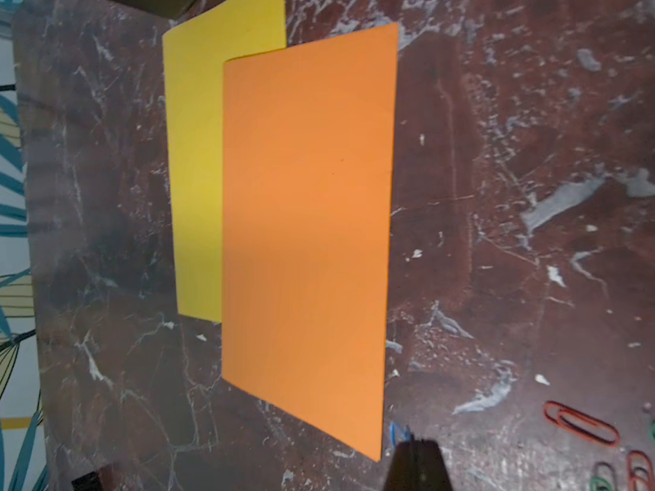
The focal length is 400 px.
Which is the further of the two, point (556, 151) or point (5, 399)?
point (5, 399)

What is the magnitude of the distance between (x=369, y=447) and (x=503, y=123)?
172 millimetres

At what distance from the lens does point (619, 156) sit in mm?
123

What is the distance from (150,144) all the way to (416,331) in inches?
11.76

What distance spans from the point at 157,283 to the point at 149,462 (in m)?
0.167

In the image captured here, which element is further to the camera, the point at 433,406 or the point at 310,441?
the point at 310,441

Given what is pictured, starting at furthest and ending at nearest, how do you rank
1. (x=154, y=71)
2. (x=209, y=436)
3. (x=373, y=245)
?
(x=154, y=71)
(x=209, y=436)
(x=373, y=245)

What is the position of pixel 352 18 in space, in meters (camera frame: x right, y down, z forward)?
(0.014, -0.112, 0.210)

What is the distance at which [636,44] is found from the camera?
11.7cm

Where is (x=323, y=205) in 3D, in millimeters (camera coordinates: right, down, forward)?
(-1, -22, 234)

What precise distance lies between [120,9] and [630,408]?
19.19 inches

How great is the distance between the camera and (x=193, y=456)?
14.49 inches

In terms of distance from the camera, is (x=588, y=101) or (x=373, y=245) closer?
(x=588, y=101)

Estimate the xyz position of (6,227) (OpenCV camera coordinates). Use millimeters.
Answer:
(-488, -28, 753)

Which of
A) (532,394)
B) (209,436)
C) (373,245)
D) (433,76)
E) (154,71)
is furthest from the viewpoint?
(154,71)

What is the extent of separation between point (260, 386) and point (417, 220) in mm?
165

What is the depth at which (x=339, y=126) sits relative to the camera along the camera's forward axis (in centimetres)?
22.2

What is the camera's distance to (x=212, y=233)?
32.2cm

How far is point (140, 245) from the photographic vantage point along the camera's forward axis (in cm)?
41.5

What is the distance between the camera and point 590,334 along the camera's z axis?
0.442 feet

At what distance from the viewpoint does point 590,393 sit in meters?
0.136

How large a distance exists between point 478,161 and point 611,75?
2.28 inches

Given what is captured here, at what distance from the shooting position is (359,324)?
0.221m
